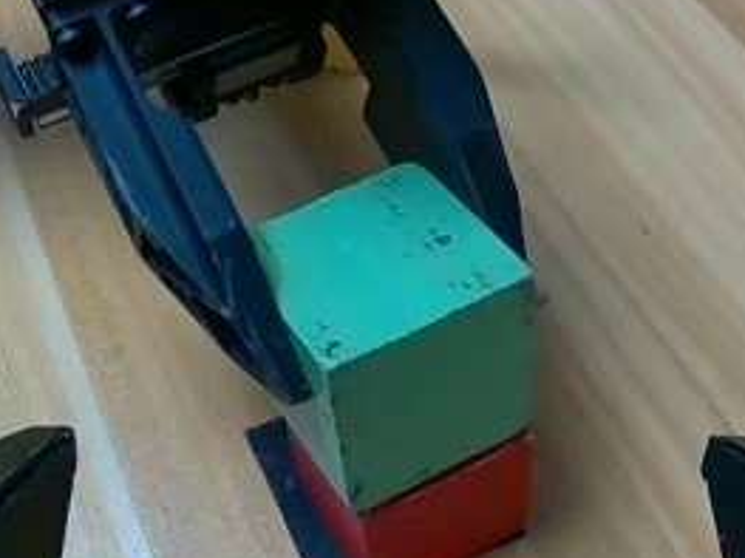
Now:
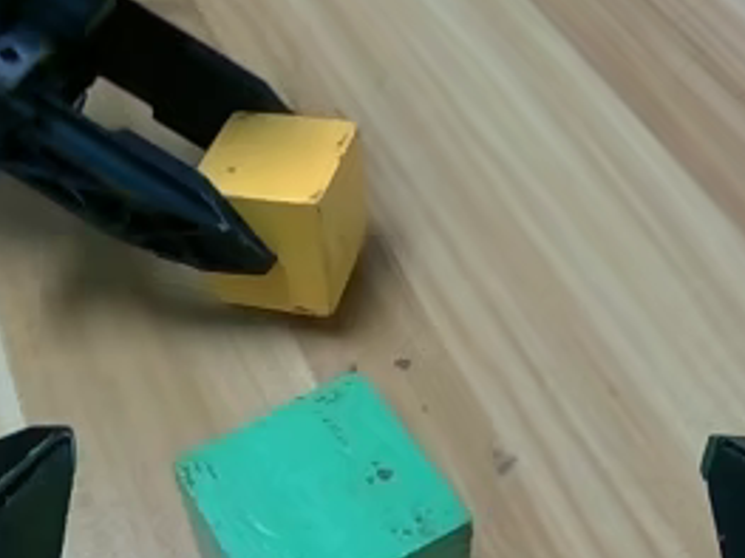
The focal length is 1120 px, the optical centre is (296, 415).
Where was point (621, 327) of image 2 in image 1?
[651, 167]
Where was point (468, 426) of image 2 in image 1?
hidden
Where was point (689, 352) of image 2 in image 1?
[720, 188]
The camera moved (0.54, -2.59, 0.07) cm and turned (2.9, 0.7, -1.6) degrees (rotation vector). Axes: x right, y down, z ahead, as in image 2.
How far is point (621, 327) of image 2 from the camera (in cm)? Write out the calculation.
Match in image 1: (651, 167)
Lens distortion: small
With the camera's turn undone = (651, 167) rotated by (-2.9, -0.7, 1.6) degrees = (639, 236)
Shift in y = 236 - 327 = -91 px
Pixels from centre = 236 - 415 = -179 px
Depth = (focal length * move down - pixels from centre * move ahead) / shift = (1120 * (-2.59) - (-179) * 0.07) / (-91) = (-2900.8 - (-12.53)) / (-91) = -2888.27 / (-91) = 31.7 cm
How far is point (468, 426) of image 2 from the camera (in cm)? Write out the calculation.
Match in image 1: hidden, so can't triangulate
Depth ~ 30.1 cm
